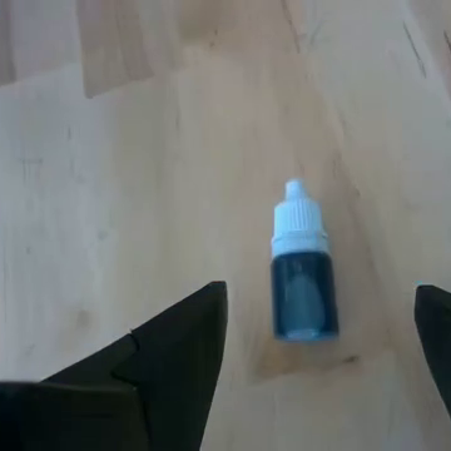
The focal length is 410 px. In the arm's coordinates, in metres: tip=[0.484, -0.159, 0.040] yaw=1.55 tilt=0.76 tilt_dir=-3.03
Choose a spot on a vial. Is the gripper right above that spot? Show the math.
Vial: pixel (301, 276)
Where the gripper would land: (323, 300)
Error right in the picture ≈ -0.005 m
Error up in the picture ≈ 0.007 m
Picture right, in the arm's axes = (cos(yaw), sin(yaw)) = (cos(1.55), sin(1.55)) = (0.021, 1.000)
Picture up, in the arm's axes = (-sin(yaw), cos(yaw)) = (-1.000, 0.021)
Move = error right × picture right + error up × picture up = -0.005 × (0.021, 1.000) + 0.007 × (-1.000, 0.021) = (-0.007, -0.005) m
Goal = tip + move = (0.484, -0.159) + (-0.007, -0.005) = (0.477, -0.164) m
Distance to move = √((-0.007)² + (-0.005)²) = 0.009 m
Lined up (within 0.02 m)? 0.009 < 0.02, so yes
